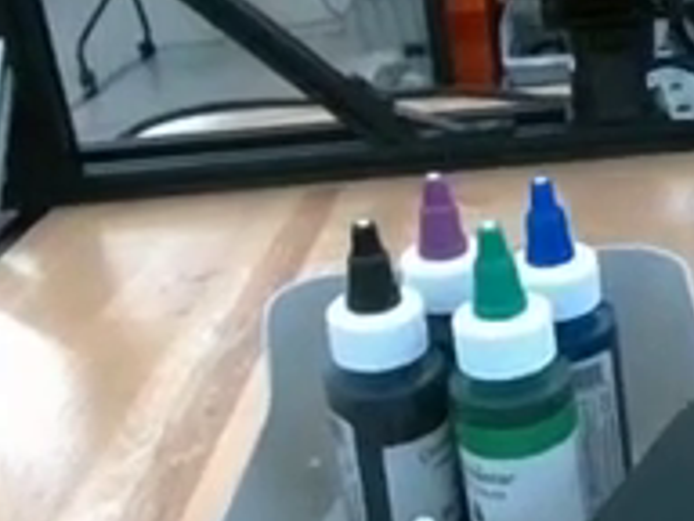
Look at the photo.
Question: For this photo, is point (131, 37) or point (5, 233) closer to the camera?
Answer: Closer: point (5, 233)

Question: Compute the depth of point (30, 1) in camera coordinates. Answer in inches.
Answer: Maybe 30.2 inches.

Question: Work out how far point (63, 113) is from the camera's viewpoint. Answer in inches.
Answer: About 31.1 inches from the camera.

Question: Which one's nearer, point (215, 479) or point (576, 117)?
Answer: Going with point (215, 479).

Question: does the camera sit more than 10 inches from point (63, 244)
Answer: yes

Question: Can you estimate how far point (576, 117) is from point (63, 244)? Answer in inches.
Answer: Estimated: 12.3 inches.

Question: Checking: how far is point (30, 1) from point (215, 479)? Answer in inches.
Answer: Around 16.1 inches.

